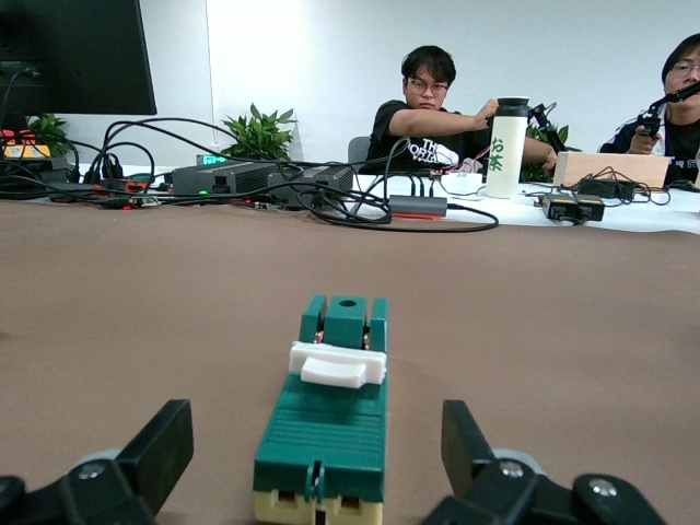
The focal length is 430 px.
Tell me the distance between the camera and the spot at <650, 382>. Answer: about 0.240 m
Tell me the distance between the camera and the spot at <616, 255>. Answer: about 0.490 m
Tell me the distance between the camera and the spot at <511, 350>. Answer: about 0.272 m
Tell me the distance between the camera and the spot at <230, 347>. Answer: about 0.267 m
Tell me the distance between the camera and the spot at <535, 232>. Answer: about 0.587 m
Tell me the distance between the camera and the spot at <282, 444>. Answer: about 0.144 m
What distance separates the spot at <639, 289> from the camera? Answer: about 0.385 m
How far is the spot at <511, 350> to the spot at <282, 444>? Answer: about 0.180 m
